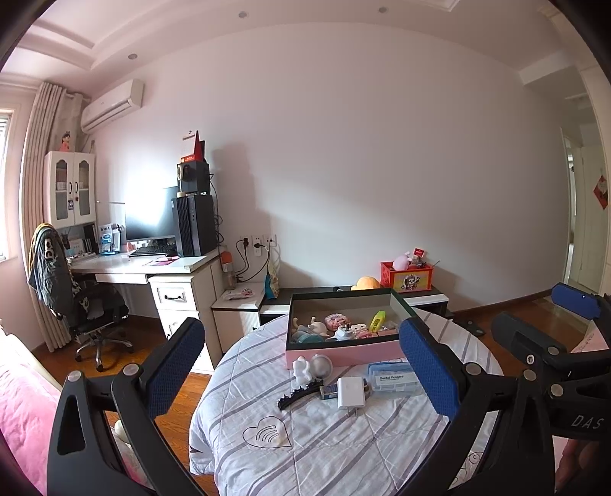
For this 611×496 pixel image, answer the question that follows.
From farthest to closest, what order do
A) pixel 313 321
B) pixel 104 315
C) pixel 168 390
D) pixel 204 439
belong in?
pixel 104 315, pixel 313 321, pixel 204 439, pixel 168 390

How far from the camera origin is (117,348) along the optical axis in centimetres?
137.5

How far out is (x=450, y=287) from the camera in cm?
160.3

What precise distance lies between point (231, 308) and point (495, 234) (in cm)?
214.2

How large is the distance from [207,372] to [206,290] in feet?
1.742

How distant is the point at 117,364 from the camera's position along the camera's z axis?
1.197 metres

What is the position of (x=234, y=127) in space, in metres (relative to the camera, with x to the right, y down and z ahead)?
(-0.467, -0.880, 1.469)

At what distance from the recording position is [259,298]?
138.8 centimetres

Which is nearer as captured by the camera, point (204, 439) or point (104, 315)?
point (204, 439)

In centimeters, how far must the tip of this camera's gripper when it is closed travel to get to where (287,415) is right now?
25.9

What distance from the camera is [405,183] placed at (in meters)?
1.487

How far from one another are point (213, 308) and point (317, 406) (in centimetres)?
114.3

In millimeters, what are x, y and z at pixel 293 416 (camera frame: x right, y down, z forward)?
(-9, 242, 281)

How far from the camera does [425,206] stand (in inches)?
59.32

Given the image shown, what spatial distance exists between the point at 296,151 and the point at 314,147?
0.392 ft

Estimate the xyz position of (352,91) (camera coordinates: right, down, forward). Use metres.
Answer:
(0.381, -1.150, 1.381)

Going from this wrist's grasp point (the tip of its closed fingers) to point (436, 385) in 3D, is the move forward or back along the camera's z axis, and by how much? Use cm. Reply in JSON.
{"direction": "back", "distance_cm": 6.4}

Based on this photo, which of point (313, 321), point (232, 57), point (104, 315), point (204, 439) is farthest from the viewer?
point (232, 57)

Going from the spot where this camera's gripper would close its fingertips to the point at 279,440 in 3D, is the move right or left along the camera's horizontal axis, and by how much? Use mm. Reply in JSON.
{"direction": "left", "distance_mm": 27}

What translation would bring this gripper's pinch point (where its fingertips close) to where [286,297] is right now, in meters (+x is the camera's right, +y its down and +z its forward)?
(-0.084, 0.267, 1.362)

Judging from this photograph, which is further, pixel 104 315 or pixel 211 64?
pixel 211 64

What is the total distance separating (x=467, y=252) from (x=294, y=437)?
1.901m

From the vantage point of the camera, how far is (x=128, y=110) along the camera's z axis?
1406 mm

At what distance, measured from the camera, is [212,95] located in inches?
55.94

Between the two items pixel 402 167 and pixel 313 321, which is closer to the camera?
pixel 313 321

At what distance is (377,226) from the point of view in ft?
5.091

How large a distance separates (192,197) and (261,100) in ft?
2.837
